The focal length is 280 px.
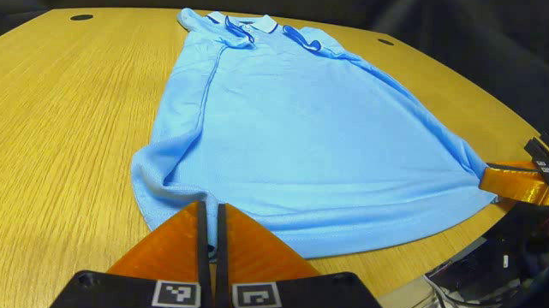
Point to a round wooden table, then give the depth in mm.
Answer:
(9,128), 149 mm

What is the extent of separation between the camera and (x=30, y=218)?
0.110 metres

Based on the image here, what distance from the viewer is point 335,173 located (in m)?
0.214

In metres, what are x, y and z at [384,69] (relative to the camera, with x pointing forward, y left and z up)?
(0.462, -0.214, 0.164)

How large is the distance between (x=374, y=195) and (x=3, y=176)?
269mm

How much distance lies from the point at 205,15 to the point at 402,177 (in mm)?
528

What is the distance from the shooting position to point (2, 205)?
0.104 meters

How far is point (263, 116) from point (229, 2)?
0.565 meters

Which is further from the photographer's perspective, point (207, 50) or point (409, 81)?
point (409, 81)

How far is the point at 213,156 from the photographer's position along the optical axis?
19.7 centimetres

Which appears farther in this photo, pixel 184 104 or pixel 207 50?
pixel 207 50

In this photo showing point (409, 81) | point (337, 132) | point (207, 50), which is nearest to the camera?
point (337, 132)

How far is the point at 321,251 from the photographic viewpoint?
155mm

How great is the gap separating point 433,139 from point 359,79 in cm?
15.7

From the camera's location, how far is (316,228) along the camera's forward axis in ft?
0.542

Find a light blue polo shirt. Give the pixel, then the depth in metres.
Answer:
[291, 128], 0.249 metres

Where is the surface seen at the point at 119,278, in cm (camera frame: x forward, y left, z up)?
(7.1, 4.5, -4.9)

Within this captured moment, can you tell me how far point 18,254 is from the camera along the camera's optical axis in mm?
90

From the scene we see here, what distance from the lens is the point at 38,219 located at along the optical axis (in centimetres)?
11.3
